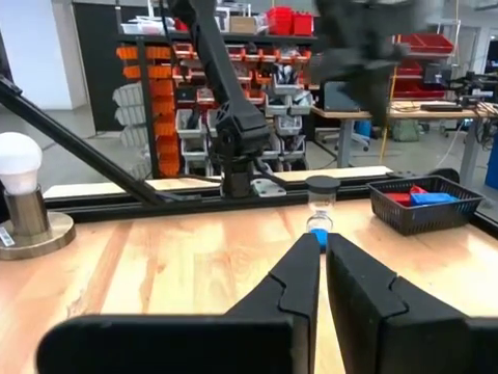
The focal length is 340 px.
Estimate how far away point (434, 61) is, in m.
4.58
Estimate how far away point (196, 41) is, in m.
0.54
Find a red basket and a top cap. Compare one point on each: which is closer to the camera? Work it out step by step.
Red basket: at (284, 22), depth ≈ 198.3 cm
Top cap: at (322, 185), depth ≈ 43.8 cm
Depths: 43.8 < 198.3
Closer: top cap
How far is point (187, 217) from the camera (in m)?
0.55
